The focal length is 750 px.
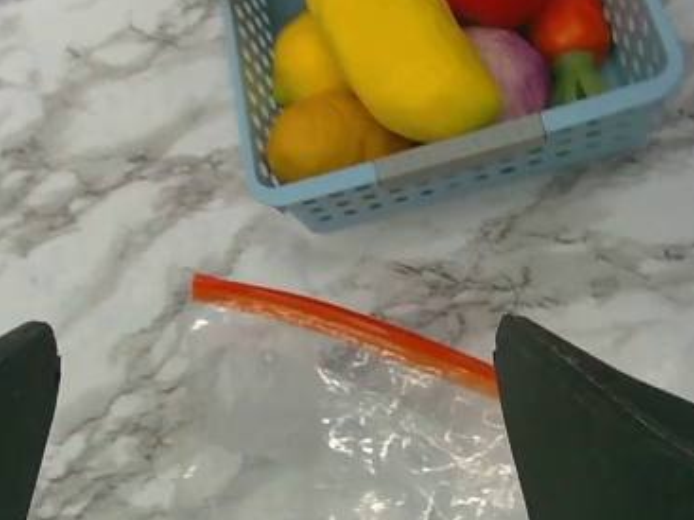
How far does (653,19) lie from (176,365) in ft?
1.03

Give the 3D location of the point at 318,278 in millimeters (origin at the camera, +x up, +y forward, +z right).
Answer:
(-11, 438, -17)

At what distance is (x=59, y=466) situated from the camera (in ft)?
1.46

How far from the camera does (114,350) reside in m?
0.46

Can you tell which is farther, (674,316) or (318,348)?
(318,348)

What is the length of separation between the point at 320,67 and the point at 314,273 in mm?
119

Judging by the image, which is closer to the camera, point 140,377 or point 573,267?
point 573,267

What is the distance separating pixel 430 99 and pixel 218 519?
25.2 centimetres

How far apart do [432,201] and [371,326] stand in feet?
0.36

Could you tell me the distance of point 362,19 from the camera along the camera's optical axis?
1.161 ft

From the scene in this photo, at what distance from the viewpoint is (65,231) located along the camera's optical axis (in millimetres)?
496

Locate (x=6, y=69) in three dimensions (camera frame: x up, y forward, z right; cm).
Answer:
(14.9, 56.0, -26.6)

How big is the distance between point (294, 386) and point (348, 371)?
33 mm

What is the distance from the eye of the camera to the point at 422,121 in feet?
1.15

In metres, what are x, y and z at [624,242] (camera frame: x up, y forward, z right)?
(0.009, 0.399, 0.146)

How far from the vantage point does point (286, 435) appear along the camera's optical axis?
41.4cm

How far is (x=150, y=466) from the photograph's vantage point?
1.408 ft

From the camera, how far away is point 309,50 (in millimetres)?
405

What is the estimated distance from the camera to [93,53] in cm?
53.9

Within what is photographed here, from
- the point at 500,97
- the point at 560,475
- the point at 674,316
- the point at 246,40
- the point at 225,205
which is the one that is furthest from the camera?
the point at 225,205

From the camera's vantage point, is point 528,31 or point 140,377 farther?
point 140,377

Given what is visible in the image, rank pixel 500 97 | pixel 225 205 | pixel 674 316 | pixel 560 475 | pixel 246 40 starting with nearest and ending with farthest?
pixel 560 475
pixel 500 97
pixel 674 316
pixel 246 40
pixel 225 205

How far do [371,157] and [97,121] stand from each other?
0.24 metres
